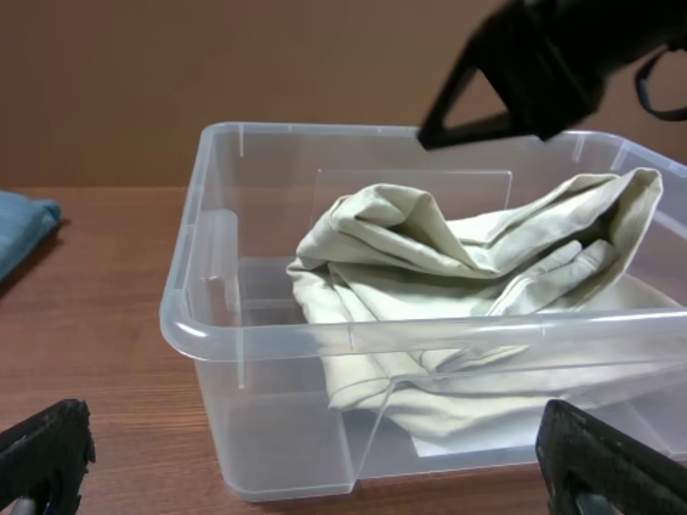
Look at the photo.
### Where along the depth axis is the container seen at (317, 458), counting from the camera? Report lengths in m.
0.225 m

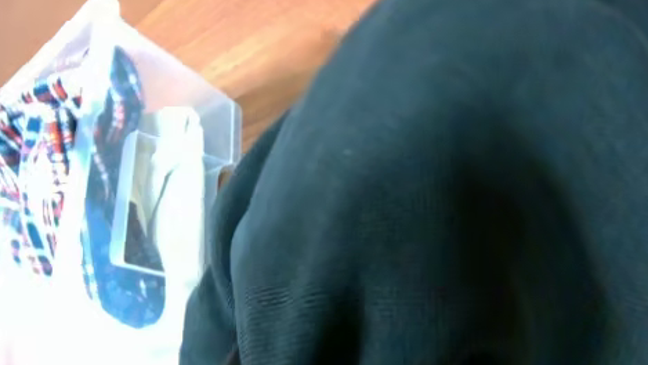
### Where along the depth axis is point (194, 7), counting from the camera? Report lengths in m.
0.494 m

